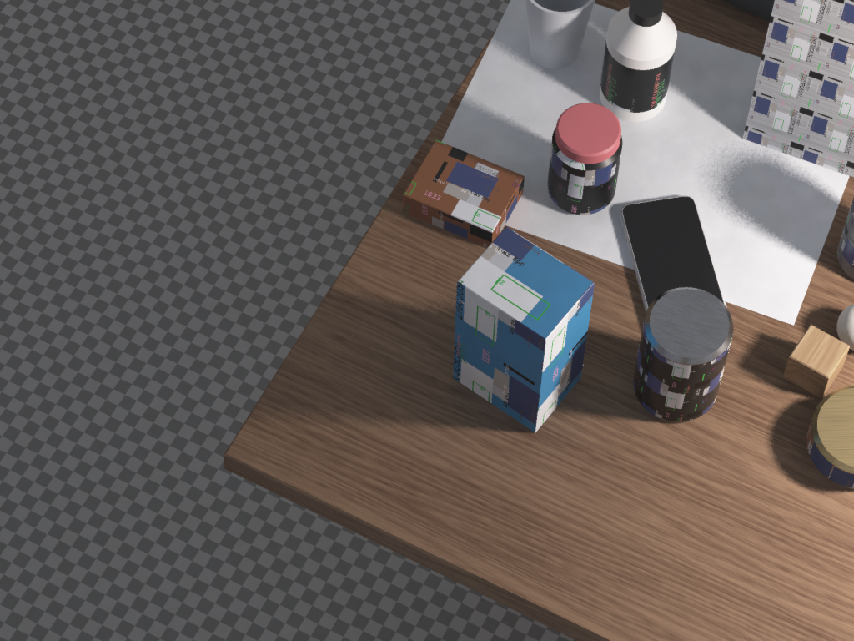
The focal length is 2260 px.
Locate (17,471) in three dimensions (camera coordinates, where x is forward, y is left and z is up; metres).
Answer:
(2.670, 0.483, -0.179)

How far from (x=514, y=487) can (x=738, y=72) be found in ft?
1.600

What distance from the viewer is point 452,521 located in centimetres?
189.8

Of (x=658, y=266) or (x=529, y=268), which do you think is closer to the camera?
(x=529, y=268)

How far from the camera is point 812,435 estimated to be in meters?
1.909

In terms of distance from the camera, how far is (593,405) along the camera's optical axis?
1955 mm

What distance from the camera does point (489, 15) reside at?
9.902 ft

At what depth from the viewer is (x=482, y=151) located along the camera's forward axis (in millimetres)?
2087

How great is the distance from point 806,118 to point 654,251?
7.21 inches

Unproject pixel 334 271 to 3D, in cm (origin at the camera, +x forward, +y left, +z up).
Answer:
(281.4, 11.5, 6.1)

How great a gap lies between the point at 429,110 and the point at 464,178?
0.914 metres

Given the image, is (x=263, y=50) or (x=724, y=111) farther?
(x=263, y=50)

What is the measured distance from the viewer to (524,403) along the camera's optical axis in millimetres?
1911

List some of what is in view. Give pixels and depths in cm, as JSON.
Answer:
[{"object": "bottle", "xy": [638, 61], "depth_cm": 202.5}]

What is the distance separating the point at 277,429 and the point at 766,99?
53.1 cm

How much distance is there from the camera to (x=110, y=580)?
2.602m

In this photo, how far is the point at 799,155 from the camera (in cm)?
208.3

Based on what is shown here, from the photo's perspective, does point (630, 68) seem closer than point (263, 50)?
Yes
